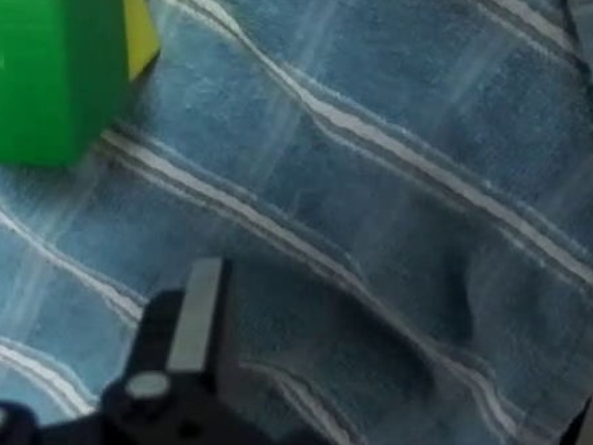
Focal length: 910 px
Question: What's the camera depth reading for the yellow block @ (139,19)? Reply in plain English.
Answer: It's roughly 0.284 m from the lens.

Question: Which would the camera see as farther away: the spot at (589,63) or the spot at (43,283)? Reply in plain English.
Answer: My answer is the spot at (43,283).

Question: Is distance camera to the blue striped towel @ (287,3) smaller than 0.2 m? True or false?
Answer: false

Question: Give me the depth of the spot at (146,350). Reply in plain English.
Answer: 0.127 m from the camera.

